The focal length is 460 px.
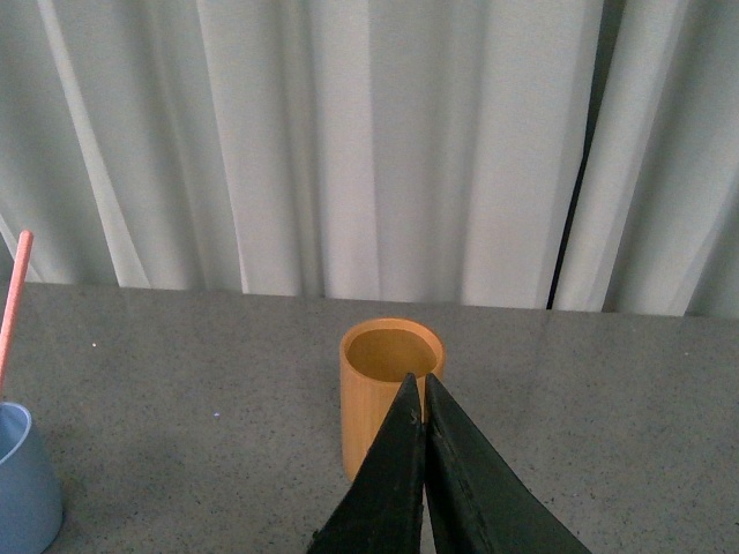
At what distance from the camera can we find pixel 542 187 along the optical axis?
0.55 metres

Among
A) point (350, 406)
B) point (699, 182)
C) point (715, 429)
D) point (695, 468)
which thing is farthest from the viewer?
point (699, 182)

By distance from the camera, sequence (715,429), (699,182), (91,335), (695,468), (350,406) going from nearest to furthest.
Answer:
(350,406) < (695,468) < (715,429) < (699,182) < (91,335)

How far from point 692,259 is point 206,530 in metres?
0.63

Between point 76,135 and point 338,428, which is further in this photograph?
point 76,135

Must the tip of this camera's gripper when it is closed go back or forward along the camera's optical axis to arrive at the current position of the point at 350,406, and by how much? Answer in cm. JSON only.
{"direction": "forward", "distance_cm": 25.0}

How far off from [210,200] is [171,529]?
438mm

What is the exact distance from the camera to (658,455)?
426 mm

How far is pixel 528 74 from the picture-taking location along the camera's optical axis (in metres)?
0.49

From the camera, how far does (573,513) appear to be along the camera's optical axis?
1.233 ft

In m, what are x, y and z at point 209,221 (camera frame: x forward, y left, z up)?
(0.679, 0.238, 0.091)

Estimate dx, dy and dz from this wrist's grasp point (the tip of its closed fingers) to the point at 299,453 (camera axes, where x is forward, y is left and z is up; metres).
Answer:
(0.327, 0.074, -0.136)

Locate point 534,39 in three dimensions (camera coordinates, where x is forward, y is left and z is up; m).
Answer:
(0.468, -0.168, 0.250)

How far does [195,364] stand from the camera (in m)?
0.54

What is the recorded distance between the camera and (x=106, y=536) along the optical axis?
0.36 metres

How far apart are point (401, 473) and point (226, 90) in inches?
21.06

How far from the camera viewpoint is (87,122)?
53.9cm

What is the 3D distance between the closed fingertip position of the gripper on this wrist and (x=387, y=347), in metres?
0.29

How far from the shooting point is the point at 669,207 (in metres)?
0.57

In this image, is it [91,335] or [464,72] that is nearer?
[464,72]

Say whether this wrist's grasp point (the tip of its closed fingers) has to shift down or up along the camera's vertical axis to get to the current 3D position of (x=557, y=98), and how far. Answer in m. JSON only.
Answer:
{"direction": "up", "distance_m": 0.222}

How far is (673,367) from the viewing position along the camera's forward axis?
0.54 m

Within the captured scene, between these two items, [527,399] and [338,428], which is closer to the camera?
[338,428]

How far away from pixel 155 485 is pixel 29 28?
0.54 metres

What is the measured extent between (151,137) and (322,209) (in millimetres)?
231

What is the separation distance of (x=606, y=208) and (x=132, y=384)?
0.59 metres

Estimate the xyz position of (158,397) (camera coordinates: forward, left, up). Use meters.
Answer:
(0.493, 0.228, -0.124)
